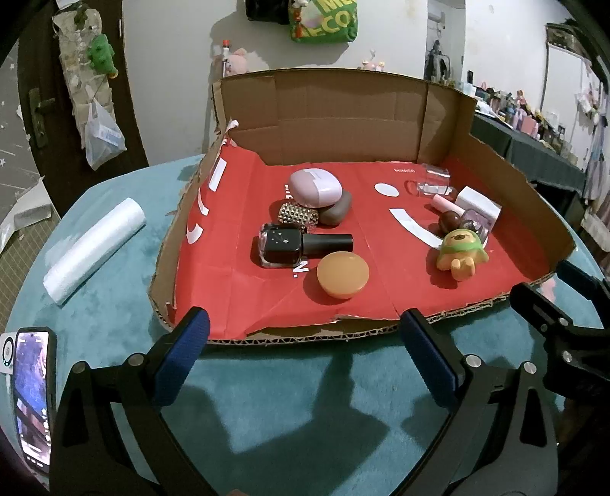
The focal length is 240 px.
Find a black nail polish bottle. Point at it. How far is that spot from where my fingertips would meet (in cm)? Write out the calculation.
Where the fingertips would meet: at (302, 305), depth ≈ 13.1 cm
Black nail polish bottle: at (282, 243), depth ≈ 18.1 cm
Ahead = object depth - fingertip depth = 18.1 - 13.1 = 5.0 cm
Right of the fingertips ≈ -1.5 cm
Down from the fingertips ≈ -3.5 cm
Straight-line distance = sqrt(ahead^2 + right^2 + down^2) = sqrt(5.0^2 + (-1.5)^2 + (-3.5)^2) = 6.3 cm
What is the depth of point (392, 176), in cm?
30.2
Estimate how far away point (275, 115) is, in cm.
27.1
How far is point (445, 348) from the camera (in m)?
0.071
